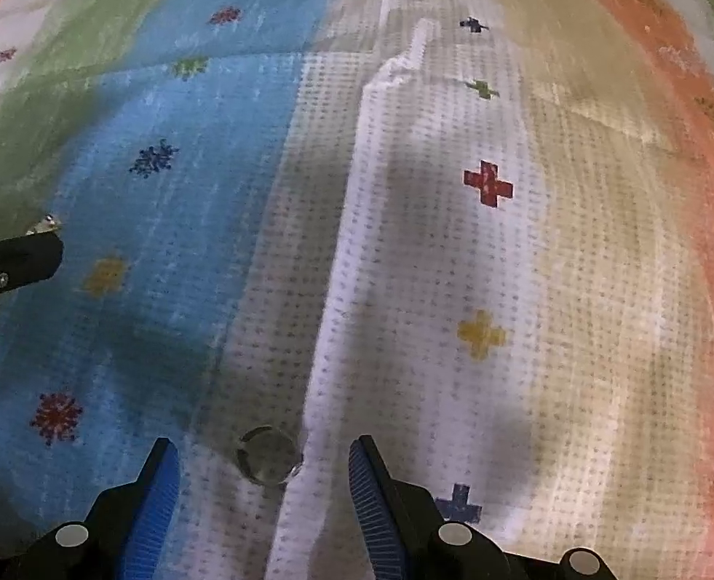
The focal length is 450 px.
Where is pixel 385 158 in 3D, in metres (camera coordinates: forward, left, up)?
(0.170, -0.012, 0.051)

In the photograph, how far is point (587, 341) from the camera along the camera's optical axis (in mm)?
145

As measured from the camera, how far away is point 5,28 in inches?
9.51

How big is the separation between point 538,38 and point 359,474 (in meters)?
0.243

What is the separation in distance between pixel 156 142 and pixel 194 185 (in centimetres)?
3.6

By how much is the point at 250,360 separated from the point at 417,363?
53 millimetres

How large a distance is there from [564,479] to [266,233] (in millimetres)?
134

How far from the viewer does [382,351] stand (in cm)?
14.1

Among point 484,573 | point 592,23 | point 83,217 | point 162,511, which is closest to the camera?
point 484,573

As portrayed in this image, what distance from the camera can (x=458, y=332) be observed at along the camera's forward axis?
144 mm

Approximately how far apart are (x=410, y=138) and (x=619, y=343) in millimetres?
112

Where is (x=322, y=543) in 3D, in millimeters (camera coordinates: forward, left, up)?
(117, 8, -75)

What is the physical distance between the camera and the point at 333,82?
0.619ft

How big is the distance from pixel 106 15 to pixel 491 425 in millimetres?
329

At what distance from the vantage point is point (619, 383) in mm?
141

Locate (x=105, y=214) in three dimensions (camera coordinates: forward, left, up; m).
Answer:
(0.165, 0.103, 0.035)

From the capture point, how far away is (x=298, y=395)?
5.32 inches

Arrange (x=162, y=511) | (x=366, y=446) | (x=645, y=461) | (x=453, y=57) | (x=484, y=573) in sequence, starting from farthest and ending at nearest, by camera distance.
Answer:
(x=453, y=57) > (x=645, y=461) > (x=366, y=446) > (x=162, y=511) > (x=484, y=573)

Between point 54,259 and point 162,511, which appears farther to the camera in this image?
point 54,259

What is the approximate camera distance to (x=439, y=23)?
0.212m

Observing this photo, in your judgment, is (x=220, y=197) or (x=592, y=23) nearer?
(x=220, y=197)

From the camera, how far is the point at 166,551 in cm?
11.5
